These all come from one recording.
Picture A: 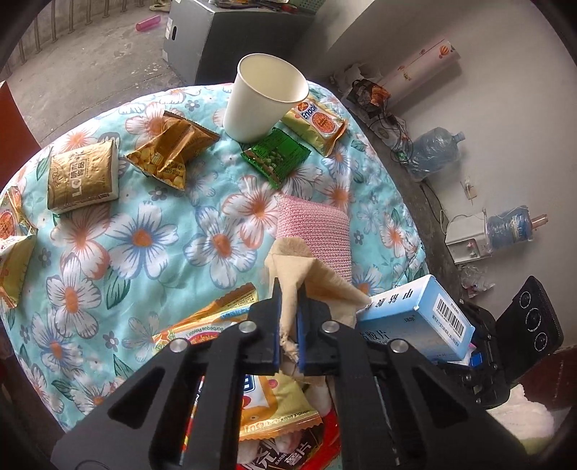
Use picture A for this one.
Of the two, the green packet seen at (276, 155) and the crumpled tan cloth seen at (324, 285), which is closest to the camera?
the crumpled tan cloth
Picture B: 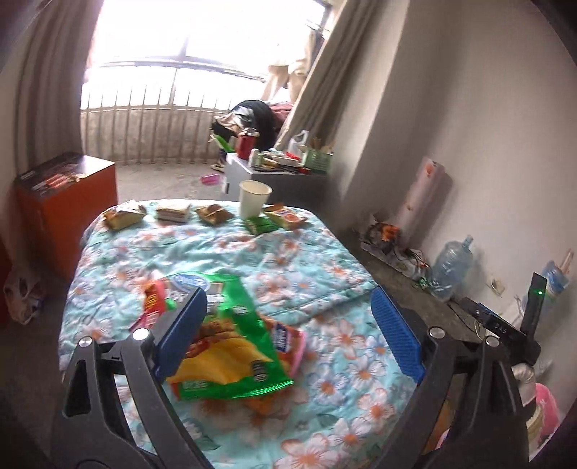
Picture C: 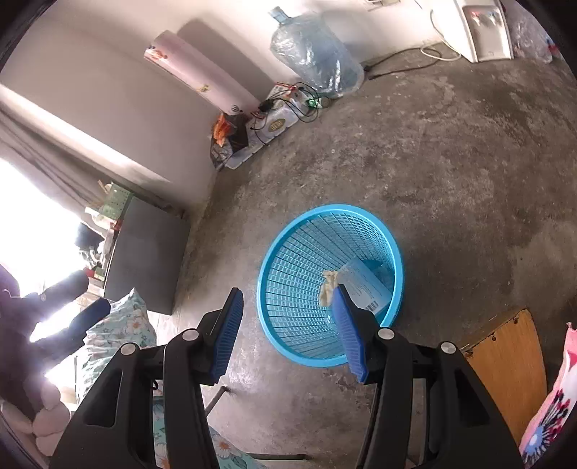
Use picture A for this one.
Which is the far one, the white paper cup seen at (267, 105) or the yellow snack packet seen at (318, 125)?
the yellow snack packet
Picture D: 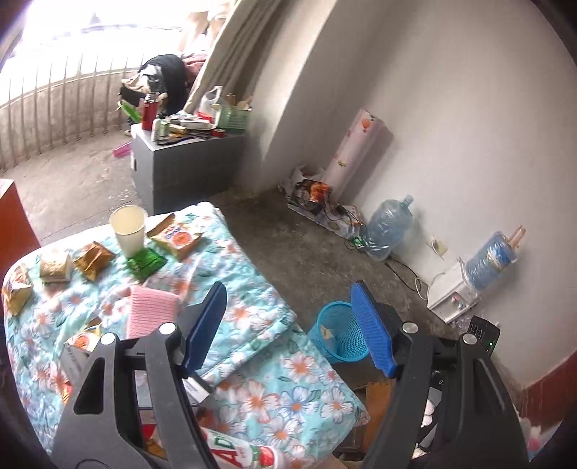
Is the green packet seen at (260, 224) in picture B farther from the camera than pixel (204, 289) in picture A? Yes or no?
yes
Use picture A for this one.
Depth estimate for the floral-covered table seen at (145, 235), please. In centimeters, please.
approx. 15.7 centimetres
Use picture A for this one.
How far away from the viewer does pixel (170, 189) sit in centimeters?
approx. 17.9 centimetres
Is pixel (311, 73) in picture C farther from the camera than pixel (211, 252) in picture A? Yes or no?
yes
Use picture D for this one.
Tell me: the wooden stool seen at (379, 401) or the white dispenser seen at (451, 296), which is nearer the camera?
the wooden stool
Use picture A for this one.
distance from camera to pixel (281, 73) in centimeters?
approx. 18.4 centimetres
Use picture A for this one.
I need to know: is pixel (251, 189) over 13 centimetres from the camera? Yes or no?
yes
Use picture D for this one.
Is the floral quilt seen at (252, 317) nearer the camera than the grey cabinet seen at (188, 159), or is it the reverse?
the floral quilt
